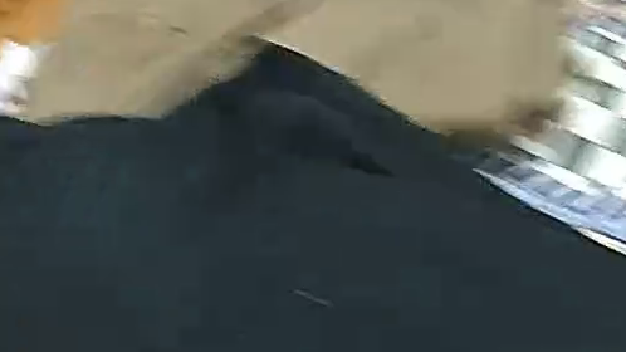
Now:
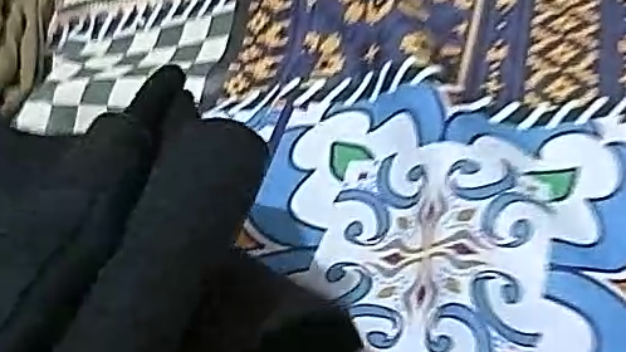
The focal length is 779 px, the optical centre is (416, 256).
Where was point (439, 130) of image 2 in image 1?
out of view
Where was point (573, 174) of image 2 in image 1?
out of view
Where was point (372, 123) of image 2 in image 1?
out of view
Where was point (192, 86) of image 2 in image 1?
out of view
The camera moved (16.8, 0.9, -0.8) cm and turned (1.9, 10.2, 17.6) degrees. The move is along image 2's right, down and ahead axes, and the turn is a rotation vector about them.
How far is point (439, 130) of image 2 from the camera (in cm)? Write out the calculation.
Match in image 1: out of view, so can't triangulate
Estimated depth ≈ 24.3 cm
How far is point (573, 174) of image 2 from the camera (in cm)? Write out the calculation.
Match in image 1: out of view, so can't triangulate
Estimated depth ≈ 24.4 cm
